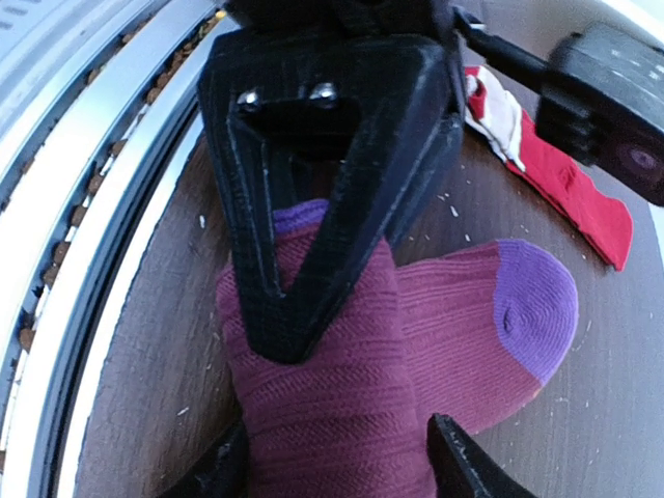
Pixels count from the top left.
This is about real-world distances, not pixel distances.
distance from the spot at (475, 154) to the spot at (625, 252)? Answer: 8.7 in
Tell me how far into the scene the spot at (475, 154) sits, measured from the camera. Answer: 8.2 in
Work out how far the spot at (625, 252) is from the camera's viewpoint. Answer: 10.8 in
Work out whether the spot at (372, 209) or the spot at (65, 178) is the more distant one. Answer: the spot at (65, 178)
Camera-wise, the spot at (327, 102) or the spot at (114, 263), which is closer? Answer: the spot at (327, 102)
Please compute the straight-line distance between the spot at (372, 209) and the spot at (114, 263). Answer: 3.3 in
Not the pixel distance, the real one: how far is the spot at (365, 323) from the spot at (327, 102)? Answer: 2.1 in
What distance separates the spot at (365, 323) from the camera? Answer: 3.3 in
